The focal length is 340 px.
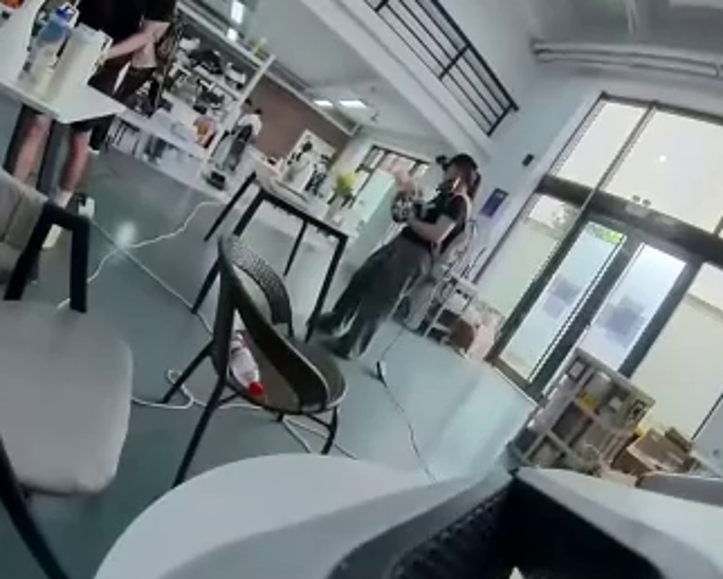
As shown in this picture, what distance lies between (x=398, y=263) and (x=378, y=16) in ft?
11.260

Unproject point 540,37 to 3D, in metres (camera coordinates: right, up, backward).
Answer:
(2.225, 3.797, -3.857)

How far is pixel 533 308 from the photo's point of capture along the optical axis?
386.4 cm

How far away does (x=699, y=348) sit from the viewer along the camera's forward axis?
2161 mm

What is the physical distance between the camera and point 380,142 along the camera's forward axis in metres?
5.311

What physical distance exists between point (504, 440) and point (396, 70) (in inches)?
173.79

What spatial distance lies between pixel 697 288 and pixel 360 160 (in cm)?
503.1

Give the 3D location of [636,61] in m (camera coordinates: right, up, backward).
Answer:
(2.852, 2.801, -2.626)

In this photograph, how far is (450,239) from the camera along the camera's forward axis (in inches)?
84.47

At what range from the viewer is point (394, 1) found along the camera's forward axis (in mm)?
3609

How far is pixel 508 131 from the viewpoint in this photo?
4522 millimetres

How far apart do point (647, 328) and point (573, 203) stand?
189.7 centimetres

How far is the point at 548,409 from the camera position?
2.043m

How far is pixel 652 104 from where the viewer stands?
2934 mm

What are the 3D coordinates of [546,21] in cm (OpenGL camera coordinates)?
(218.2, 386.7, -357.9)

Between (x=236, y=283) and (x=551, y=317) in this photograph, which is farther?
(x=551, y=317)

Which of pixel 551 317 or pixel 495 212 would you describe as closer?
pixel 551 317

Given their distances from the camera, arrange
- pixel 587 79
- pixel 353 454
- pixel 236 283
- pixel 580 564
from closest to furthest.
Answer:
pixel 580 564, pixel 236 283, pixel 353 454, pixel 587 79

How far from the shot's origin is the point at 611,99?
343.9cm

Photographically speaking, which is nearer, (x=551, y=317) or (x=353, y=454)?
(x=353, y=454)

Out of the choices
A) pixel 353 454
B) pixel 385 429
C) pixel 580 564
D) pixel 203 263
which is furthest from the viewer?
pixel 203 263

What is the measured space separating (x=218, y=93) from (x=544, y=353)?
494.7 cm

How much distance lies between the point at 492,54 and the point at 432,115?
1.250m
